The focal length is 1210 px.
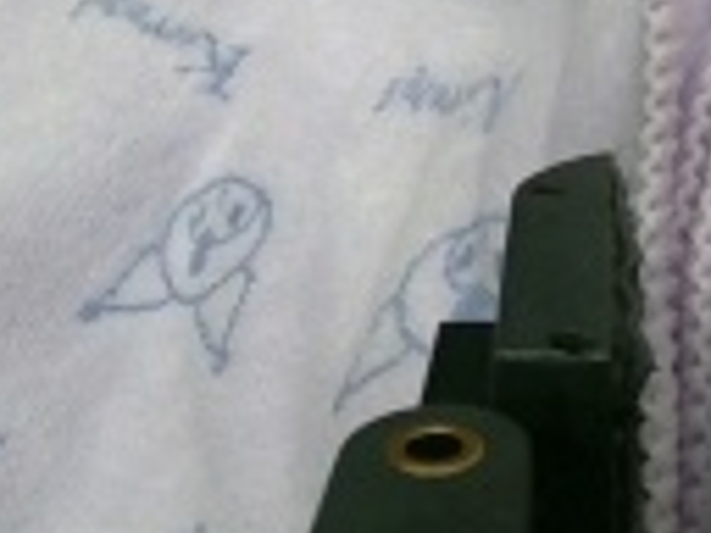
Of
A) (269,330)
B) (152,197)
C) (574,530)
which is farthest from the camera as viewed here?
(152,197)

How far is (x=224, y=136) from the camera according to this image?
6.40 inches

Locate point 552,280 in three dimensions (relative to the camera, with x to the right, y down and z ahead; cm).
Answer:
(1.4, 0.1, 8.4)

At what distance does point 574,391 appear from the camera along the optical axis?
0.075 meters

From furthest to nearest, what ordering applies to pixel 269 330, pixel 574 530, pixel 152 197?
pixel 152 197 → pixel 269 330 → pixel 574 530

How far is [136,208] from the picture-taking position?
15.9cm

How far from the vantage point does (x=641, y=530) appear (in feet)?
0.274

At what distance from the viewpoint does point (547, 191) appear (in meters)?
0.099

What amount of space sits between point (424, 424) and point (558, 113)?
2.59 inches

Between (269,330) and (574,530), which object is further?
(269,330)

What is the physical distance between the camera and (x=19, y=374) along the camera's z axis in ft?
0.480

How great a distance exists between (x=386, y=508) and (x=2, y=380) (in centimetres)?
8.8

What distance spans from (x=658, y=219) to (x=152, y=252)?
0.077 metres

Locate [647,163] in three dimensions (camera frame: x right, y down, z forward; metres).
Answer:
(0.024, -0.008, 0.097)

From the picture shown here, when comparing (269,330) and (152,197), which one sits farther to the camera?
(152,197)

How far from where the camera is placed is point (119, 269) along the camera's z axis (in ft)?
0.504

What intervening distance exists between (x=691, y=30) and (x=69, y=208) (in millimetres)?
85

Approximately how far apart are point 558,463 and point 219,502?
50 millimetres

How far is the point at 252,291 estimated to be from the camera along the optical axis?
0.140 metres

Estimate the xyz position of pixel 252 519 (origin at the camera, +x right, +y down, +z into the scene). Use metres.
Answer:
(-0.008, 0.022, 0.114)

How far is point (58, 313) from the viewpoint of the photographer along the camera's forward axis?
5.94 inches

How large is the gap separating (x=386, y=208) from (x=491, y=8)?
0.038 m

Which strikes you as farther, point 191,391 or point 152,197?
point 152,197
